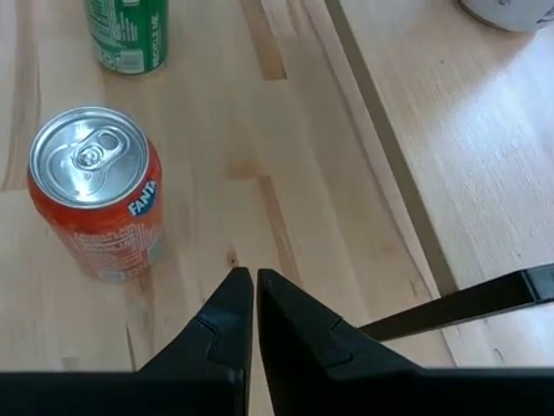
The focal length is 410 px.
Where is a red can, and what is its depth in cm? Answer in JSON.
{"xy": [95, 179], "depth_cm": 18.5}
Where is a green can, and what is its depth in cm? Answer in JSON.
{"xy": [128, 22], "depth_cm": 29.5}
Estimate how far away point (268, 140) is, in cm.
34.9
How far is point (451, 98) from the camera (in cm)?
19.9
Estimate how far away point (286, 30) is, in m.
0.40
